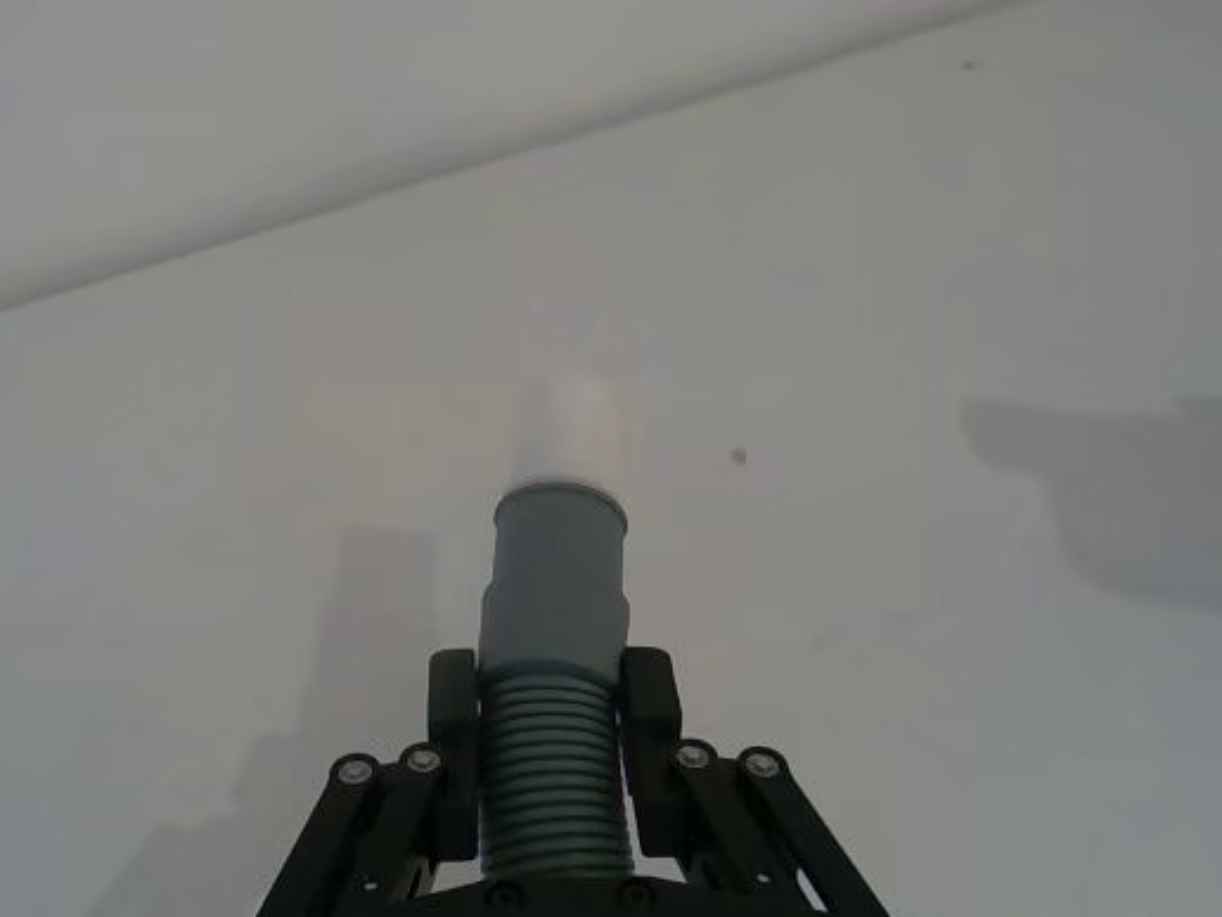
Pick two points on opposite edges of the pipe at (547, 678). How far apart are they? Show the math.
Actual size ~ 2.6 cm
Edge pixels: (479, 678), (619, 678)
Apparent size = 619 - 479 = 140 px
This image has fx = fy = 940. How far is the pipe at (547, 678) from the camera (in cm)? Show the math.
Depth = focal length * actual size / apparent size = 940 * 2.6 / 140 = 17.5 cm
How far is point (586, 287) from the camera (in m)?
0.337
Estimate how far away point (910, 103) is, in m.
0.449
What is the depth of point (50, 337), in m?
0.303
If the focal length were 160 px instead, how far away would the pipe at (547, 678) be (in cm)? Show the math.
Depth = focal length * actual size / apparent size = 160 * 2.6 / 140 = 3.0 cm
